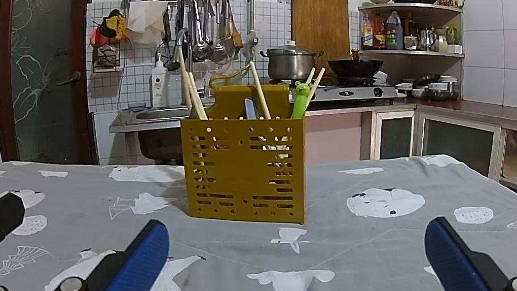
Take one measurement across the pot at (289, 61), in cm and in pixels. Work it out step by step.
Real span ≈ 28.2 cm
Edges: (268, 70), (321, 51)
Apparent span = √((321 − 268)² + (70 − 51)²) = 56 px
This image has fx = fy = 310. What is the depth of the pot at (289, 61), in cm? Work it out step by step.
Distance from the camera = focal length × real span / apparent span = 310 × 28.2 / 56 = 156.1 cm
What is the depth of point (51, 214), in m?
0.334
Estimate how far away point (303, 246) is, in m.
0.318
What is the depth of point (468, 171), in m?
0.516
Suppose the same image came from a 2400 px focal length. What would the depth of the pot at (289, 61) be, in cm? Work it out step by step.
Distance from the camera = focal length × real span / apparent span = 2400 × 28.2 / 56 = 1208.6 cm
